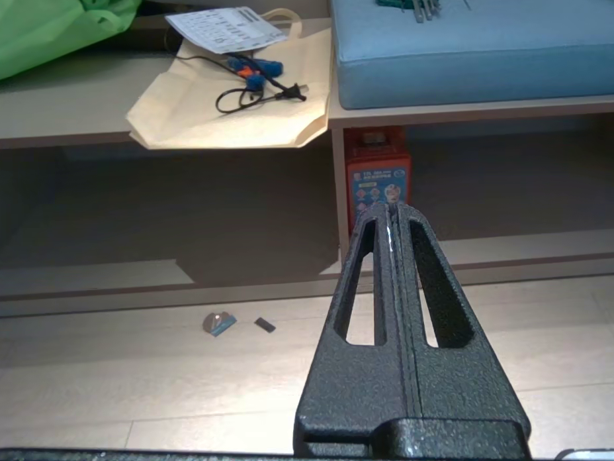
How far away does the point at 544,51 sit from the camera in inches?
23.95

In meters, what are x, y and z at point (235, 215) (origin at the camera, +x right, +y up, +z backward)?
(-0.166, 0.036, -1.052)

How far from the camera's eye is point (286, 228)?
1004 mm

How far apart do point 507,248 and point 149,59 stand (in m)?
0.839

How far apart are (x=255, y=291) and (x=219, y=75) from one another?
431 millimetres

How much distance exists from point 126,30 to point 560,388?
42.35 inches

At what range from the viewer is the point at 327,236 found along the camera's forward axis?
3.192ft

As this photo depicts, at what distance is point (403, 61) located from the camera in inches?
24.53

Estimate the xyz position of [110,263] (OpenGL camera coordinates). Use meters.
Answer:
(-0.424, -0.071, -0.985)

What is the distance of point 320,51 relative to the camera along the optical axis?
849 mm

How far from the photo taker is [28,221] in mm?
1111

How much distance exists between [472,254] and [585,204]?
0.335 m

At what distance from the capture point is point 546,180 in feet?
3.402

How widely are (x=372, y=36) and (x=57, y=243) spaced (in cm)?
84.2

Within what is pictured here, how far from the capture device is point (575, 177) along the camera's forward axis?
103.4 centimetres

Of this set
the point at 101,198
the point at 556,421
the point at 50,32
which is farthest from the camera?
the point at 101,198

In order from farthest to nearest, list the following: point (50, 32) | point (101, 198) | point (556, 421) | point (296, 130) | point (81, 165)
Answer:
point (81, 165) > point (101, 198) > point (50, 32) > point (556, 421) > point (296, 130)

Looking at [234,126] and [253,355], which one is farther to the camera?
[253,355]

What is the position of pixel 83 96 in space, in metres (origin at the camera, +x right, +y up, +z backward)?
(-0.385, 0.233, -0.792)

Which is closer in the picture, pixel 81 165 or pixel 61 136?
pixel 61 136

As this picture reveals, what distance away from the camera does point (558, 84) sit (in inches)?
25.06

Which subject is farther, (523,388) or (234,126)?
(523,388)

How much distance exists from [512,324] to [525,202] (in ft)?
1.062
